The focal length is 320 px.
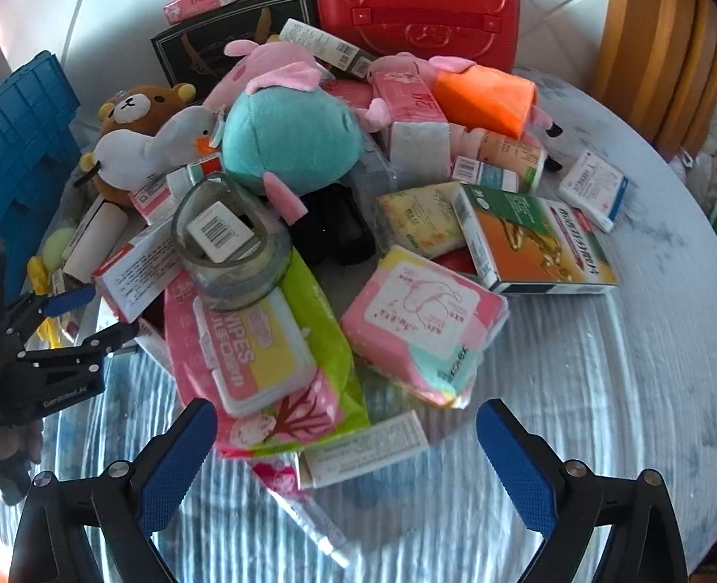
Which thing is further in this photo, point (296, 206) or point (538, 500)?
point (296, 206)

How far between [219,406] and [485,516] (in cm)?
18.0

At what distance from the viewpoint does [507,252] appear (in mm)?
185

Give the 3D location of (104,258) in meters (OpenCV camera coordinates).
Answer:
(-0.290, -0.043, 0.274)

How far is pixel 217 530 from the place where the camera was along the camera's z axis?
5.97 inches

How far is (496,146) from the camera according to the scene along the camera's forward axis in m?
0.248

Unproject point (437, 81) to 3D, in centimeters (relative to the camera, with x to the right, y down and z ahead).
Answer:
(8.2, -21.6, 26.5)

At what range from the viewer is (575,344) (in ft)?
0.642

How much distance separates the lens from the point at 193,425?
86 millimetres

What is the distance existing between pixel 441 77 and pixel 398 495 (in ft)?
1.191

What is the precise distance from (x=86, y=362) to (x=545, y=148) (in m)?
0.477

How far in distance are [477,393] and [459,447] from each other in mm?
38

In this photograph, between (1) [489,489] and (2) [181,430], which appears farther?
(1) [489,489]

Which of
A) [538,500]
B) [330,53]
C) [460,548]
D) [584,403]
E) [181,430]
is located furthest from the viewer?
[330,53]

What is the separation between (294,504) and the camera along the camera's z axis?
0.510 ft

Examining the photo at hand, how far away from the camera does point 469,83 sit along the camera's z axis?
249 millimetres

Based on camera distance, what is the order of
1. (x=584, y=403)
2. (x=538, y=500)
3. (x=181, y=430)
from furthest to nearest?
(x=584, y=403) > (x=181, y=430) > (x=538, y=500)

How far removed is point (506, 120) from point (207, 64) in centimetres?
46.2

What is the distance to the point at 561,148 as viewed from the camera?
31.7 cm

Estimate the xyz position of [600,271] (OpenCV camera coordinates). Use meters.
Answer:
(0.195, -0.018, 0.199)

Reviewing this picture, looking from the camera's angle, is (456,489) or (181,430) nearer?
(181,430)

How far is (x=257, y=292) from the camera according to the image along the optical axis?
18.3 centimetres

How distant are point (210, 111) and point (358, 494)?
1.033 feet
